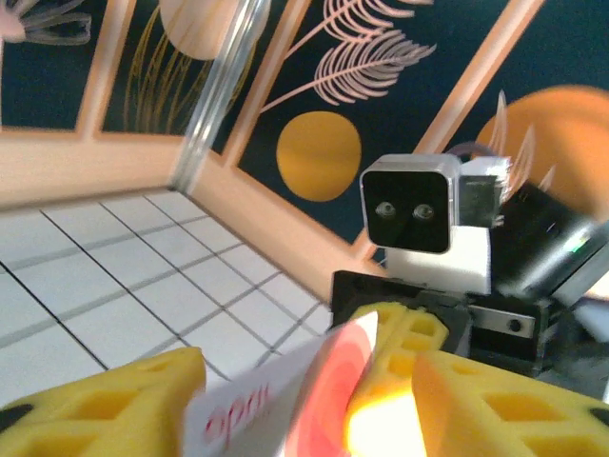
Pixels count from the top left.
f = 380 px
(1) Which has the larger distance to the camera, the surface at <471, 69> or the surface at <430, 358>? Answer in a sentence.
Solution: The surface at <471, 69> is further.
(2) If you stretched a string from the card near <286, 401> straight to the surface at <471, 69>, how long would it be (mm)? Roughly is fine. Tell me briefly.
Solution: About 661 millimeters apart.
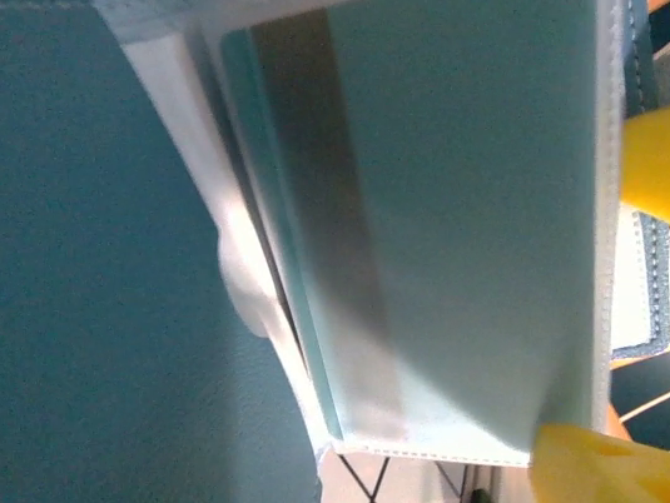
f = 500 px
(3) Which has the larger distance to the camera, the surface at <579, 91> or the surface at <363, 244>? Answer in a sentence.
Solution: The surface at <363, 244> is further.
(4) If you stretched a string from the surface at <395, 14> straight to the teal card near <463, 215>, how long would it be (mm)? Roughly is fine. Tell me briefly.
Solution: About 36 millimeters apart.
